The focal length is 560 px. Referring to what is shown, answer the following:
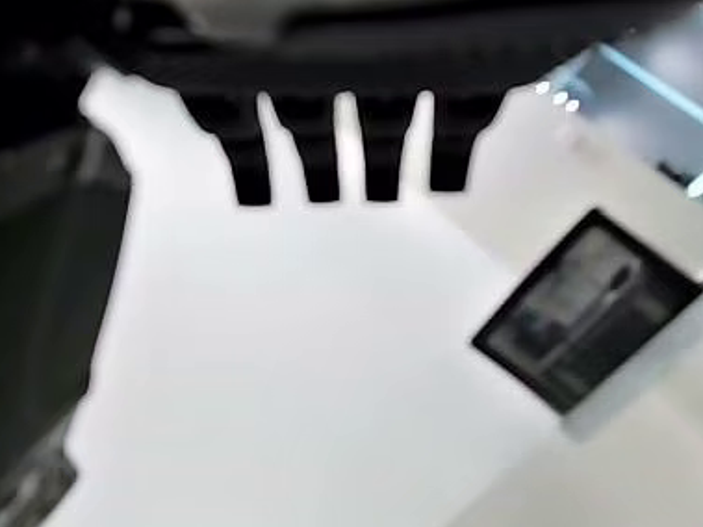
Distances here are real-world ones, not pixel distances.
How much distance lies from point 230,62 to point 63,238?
2.9cm

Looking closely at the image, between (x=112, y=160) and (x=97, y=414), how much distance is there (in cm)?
88.3

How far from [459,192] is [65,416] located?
85mm

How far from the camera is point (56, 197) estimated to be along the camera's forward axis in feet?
0.214

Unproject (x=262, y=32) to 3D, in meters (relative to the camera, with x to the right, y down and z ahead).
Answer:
(-0.009, -0.025, 0.058)

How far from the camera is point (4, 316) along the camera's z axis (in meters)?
0.067

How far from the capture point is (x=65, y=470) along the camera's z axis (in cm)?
9.7

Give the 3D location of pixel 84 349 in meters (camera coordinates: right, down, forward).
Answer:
(-0.038, 0.012, 0.084)

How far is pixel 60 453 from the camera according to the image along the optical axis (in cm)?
9.2

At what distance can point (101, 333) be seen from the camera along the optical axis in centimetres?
8.7

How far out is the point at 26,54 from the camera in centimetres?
6.0

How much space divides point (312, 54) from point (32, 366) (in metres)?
0.053

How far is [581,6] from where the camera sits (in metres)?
0.056

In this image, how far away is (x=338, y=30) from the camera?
0.059m

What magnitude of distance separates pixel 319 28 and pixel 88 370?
0.203ft

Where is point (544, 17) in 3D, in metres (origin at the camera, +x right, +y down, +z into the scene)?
(0.021, -0.026, 0.058)

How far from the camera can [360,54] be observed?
64mm
